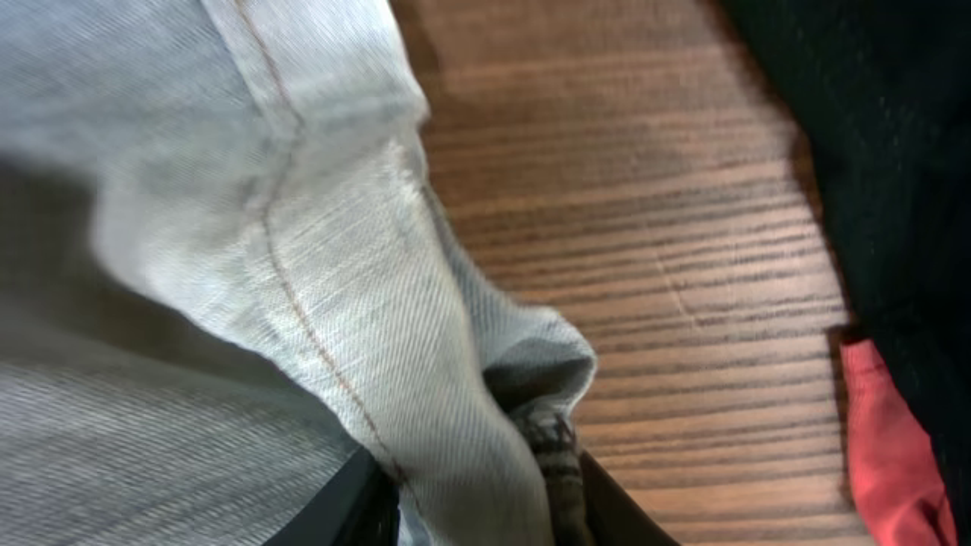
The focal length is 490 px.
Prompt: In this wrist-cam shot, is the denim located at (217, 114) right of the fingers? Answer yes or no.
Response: No.

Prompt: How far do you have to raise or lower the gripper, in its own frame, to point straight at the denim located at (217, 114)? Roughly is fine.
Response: Up 6 cm.

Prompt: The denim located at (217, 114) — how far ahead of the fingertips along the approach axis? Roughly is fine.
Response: 3 cm.

